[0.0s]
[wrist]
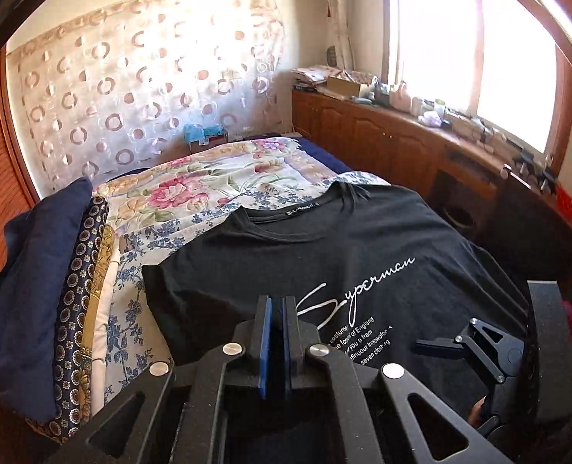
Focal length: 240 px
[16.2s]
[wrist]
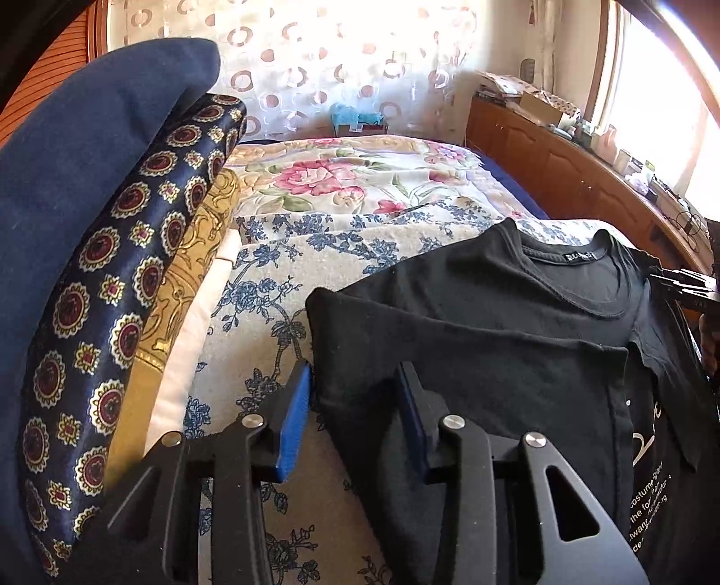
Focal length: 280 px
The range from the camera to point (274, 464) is 6 cm.
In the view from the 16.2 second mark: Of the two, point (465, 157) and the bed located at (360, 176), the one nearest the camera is the bed located at (360, 176).
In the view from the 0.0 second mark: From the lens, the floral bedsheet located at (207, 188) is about 95 cm away.
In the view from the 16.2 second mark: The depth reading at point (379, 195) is 73 cm.
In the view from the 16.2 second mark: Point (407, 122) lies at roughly 153 cm from the camera.
